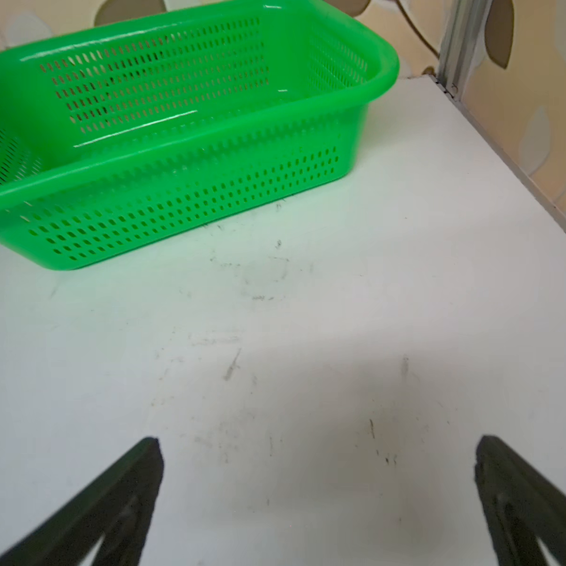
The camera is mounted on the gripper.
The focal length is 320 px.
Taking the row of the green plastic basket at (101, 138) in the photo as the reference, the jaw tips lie below it.
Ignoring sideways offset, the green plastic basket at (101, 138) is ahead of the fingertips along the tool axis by 13.7 inches.
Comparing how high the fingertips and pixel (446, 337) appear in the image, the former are lower.
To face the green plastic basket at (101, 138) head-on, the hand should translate 10.0 inches left and 2.1 inches up.
